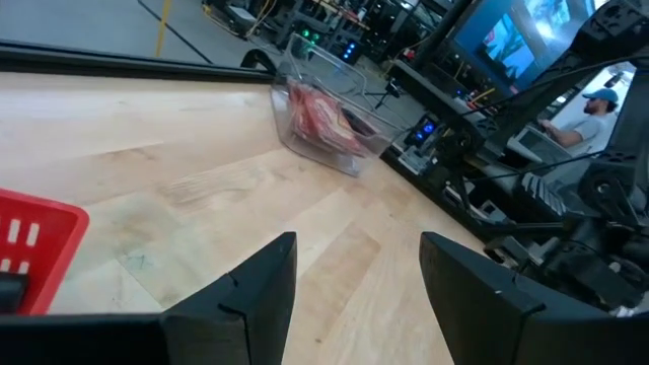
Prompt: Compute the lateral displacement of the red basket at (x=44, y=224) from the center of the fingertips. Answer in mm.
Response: 144 to the left

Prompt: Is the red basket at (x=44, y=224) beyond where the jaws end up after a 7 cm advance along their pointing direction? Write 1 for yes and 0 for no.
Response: 0

